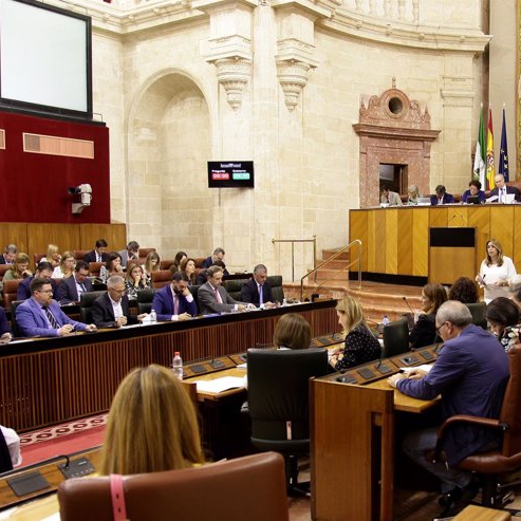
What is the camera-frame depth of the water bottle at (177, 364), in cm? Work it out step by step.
Opposite edges: (178, 351), (178, 379)
Real size across the view ≈ 17.3 cm
Apparent size = 379 - 351 = 28 px
Focal length ≈ 640 px
Depth = focal length * real size / apparent size = 640 * 17.3 / 28 = 395.4 cm
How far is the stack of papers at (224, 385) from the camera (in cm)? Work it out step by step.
Opposite edges: (196, 388), (246, 380)
Real size across the view ≈ 30.7 cm
Apparent size = sqrt((246 - 196)^2 + (388 - 380)^2) = 51 px
Depth = focal length * real size / apparent size = 640 * 30.7 / 51 = 385.3 cm
